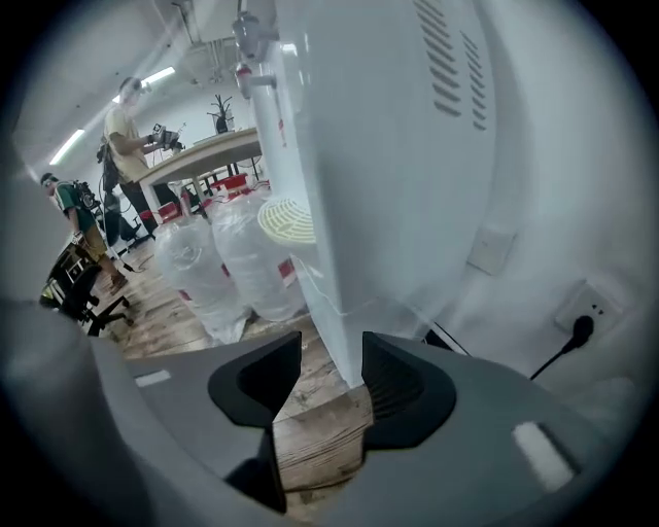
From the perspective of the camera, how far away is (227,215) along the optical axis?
0.360 meters

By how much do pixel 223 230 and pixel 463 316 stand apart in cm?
64.9

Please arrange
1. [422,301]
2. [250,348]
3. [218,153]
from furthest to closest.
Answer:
1. [218,153]
2. [422,301]
3. [250,348]

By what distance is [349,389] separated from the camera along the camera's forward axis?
1.058 feet

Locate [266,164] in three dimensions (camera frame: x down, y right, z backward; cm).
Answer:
(-18.6, -12.3, -26.4)

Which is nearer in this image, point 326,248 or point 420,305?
point 326,248

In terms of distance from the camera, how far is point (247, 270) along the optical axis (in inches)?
16.78

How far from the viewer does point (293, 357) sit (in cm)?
8.1

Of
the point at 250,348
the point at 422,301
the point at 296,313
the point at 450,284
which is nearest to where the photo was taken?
the point at 250,348

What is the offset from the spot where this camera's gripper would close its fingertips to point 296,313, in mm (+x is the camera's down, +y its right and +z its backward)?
(146, -115, -438)

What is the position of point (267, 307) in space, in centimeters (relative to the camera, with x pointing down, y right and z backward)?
(16.7, -21.5, -50.4)

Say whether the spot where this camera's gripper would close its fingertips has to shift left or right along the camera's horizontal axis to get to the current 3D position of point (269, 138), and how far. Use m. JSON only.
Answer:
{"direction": "left", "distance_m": 0.098}

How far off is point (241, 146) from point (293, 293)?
867 mm

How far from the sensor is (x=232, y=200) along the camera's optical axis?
0.362 m

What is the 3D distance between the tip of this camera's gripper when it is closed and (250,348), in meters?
0.056

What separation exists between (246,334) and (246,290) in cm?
18.8

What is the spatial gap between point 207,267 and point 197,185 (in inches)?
57.58

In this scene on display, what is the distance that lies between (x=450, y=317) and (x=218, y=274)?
715 mm

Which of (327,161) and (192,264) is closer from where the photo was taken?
(327,161)

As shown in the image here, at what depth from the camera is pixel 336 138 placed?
2.48 inches

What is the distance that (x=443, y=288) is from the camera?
9.00 inches

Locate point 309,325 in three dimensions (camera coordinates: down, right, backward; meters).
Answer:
(0.223, -0.067, -0.493)

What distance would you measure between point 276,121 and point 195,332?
82.4 cm

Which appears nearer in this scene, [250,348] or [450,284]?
[250,348]

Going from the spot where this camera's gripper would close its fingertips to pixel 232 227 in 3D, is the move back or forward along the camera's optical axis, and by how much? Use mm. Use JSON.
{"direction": "forward", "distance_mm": 256}

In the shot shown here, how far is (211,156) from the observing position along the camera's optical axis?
66.7 centimetres

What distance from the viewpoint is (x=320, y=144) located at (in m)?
0.062
